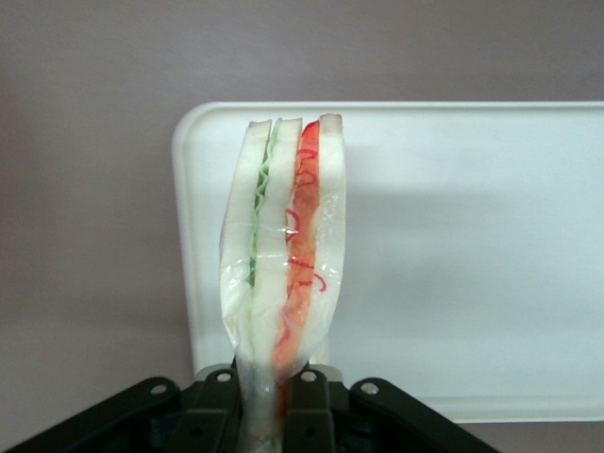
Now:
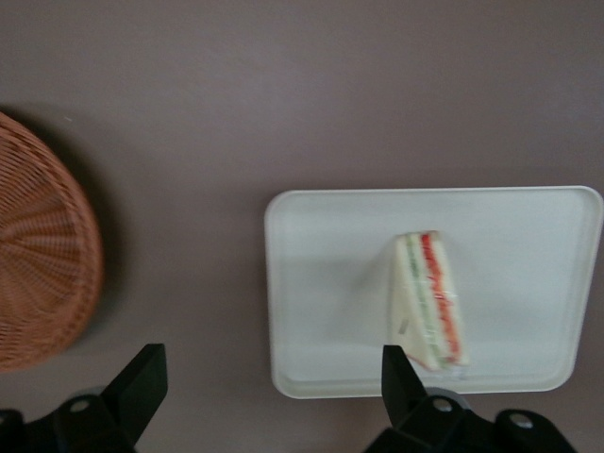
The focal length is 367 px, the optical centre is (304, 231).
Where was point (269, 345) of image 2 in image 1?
[195, 349]
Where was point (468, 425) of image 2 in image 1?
on the gripper
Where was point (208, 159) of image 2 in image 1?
[84, 55]
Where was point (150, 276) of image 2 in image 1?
[10, 242]
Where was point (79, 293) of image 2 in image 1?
out of view
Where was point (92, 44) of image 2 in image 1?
out of view
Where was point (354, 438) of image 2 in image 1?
out of view
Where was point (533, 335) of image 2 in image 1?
[585, 339]
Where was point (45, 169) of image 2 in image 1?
out of view
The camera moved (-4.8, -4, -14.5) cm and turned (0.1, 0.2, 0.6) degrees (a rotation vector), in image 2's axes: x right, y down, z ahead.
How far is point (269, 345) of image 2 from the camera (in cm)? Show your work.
Same point in image 1: (195, 349)
Lens distortion: small
Without the rotation = (195, 349) rotated by (-0.1, -0.2, -0.6) degrees = (195, 351)
Parallax in x = 195 - 269 = -74 px
Pixels from centre = 195 - 304 = -109 px
Depth = (focal length × move right - pixels from centre × move ahead) / parallax = (367 × (-4.8) - (-109) × (-14.5)) / (-74) = (-1761.6 - 1580.5) / (-74) = -3342.1 / (-74) = 45.2 cm
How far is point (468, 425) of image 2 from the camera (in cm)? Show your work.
Same point in image 1: it moves with the camera, so can't triangulate
Depth ≈ 9.9 cm
